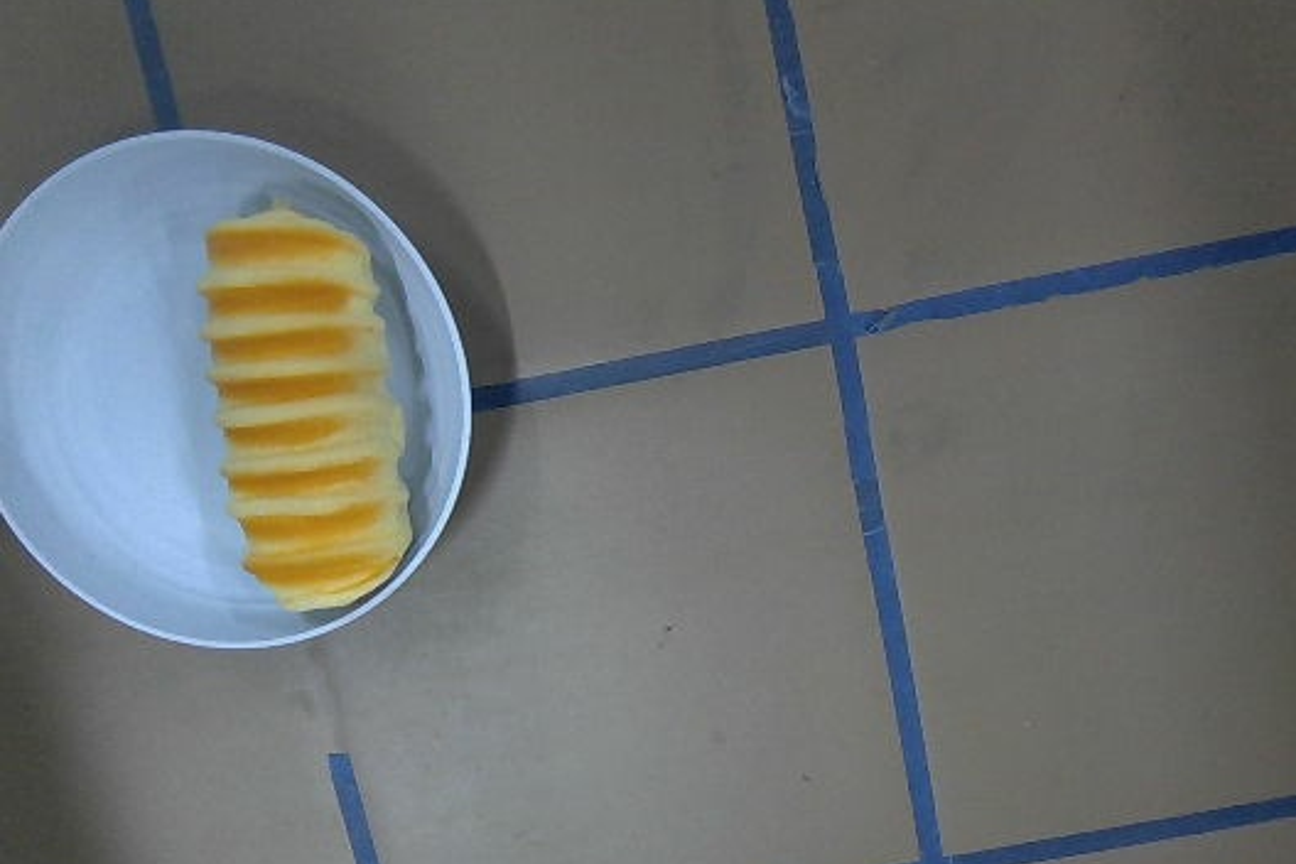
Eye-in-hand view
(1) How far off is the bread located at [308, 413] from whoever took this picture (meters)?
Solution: 0.425 meters.
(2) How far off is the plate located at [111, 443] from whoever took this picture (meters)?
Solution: 0.467 meters.
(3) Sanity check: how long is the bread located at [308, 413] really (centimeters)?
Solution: 15.0 centimeters.
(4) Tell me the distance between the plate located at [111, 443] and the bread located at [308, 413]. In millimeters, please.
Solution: 108 millimeters.
